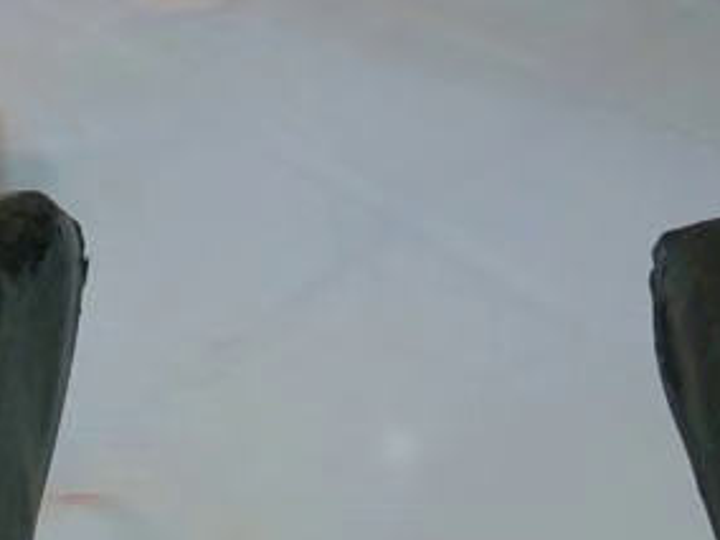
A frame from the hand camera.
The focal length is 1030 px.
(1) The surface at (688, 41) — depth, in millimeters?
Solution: 398 millimeters
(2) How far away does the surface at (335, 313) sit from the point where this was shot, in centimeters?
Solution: 23.5 centimeters
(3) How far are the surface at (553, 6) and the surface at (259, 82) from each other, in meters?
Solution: 0.147 meters
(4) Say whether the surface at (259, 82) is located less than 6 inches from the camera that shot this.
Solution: no
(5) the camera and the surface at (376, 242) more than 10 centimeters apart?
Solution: yes
